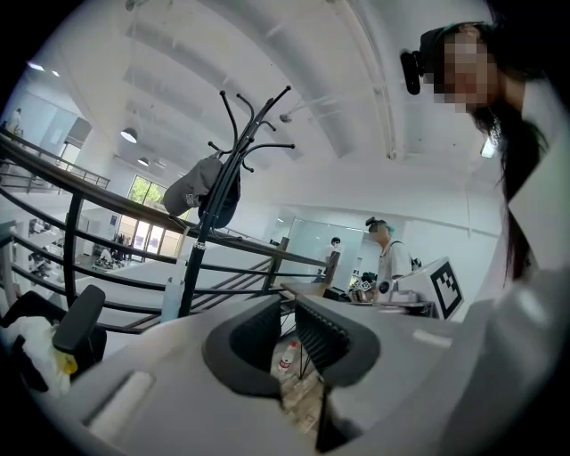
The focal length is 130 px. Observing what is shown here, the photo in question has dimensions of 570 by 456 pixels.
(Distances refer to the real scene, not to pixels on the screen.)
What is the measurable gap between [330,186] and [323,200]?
14.73 inches

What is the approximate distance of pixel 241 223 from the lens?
4.631 metres

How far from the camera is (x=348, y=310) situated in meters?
0.074

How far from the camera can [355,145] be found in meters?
2.442

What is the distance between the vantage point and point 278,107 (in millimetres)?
2165

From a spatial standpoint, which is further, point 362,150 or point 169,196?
point 362,150

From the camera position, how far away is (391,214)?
2007 mm

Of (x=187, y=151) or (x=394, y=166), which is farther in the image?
(x=187, y=151)

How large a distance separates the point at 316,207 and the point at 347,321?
303.5 centimetres

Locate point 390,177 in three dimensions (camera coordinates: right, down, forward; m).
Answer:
(2.028, -0.995, 2.145)

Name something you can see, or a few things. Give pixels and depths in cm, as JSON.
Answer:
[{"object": "dark bag", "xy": [206, 189], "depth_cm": 43.3}]

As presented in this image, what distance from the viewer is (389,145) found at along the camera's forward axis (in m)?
1.868

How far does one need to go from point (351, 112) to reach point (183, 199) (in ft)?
9.149

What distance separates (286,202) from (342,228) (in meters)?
2.003

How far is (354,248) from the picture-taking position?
3762mm

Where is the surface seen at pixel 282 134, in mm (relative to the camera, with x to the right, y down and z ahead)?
(-86, -2274, 2871)

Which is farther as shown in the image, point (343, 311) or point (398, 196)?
point (398, 196)

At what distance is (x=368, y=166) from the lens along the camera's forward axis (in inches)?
96.92
